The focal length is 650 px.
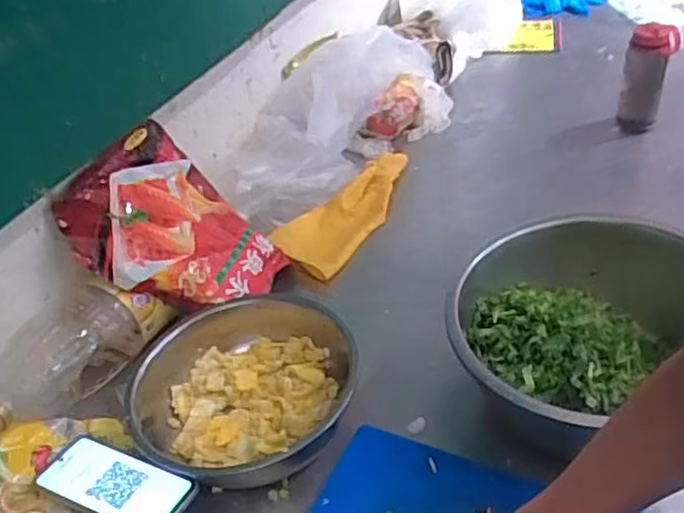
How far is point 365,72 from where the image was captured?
122.2 cm

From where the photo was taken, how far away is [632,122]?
1.136 metres

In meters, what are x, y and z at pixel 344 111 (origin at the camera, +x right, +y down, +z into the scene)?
(0.008, -0.255, 1.188)

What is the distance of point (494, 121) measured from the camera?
1263mm

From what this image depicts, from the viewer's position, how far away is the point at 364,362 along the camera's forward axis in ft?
2.682

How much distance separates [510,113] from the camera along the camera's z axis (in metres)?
1.264

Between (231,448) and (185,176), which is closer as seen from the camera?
(231,448)

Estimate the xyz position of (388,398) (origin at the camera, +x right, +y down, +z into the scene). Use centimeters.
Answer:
(5.7, 17.2, 77.3)

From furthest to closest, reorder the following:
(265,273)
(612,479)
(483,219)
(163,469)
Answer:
1. (483,219)
2. (265,273)
3. (163,469)
4. (612,479)

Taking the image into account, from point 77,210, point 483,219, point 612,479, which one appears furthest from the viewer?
point 483,219

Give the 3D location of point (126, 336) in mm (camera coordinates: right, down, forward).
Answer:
(-291, 110, 896)

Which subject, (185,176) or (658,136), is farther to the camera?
(658,136)

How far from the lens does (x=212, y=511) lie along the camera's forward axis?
2.227 ft

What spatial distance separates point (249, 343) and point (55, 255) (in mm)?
260

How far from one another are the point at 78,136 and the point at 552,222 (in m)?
0.568

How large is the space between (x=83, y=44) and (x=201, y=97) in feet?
0.984

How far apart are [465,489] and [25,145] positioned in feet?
1.907

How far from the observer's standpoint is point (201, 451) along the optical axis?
73.0 cm

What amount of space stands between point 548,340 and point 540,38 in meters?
1.016

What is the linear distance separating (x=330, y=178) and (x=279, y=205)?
0.324ft

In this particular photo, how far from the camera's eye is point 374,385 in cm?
78.6

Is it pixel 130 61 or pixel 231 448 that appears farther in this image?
pixel 130 61

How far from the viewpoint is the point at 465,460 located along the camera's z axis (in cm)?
68.0
